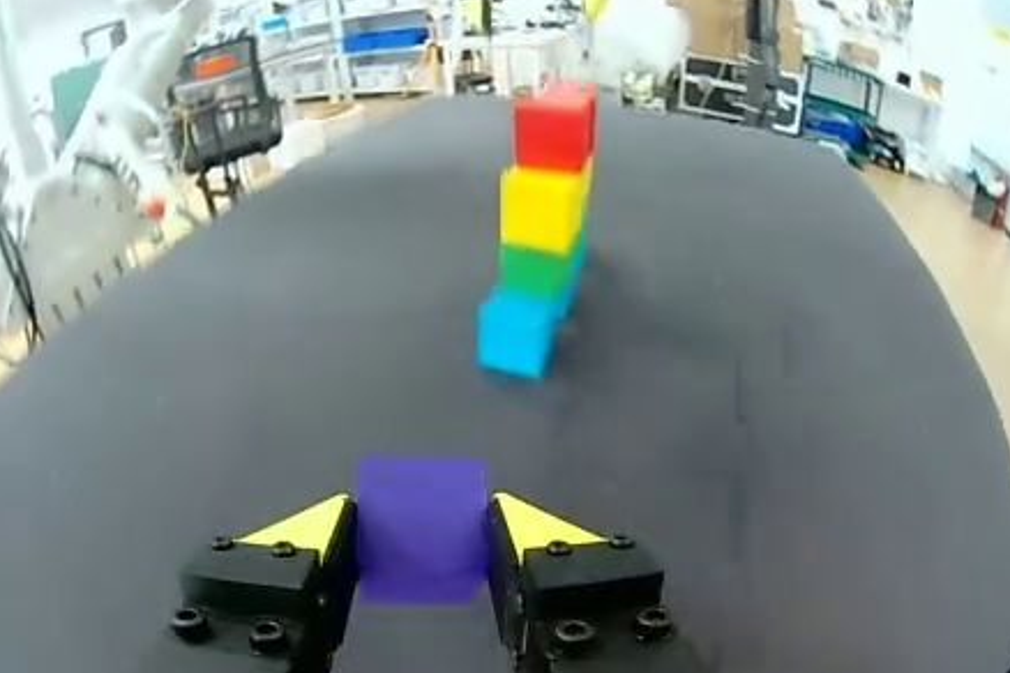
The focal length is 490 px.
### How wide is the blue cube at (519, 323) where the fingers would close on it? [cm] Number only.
3.4

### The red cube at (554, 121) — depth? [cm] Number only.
18.6

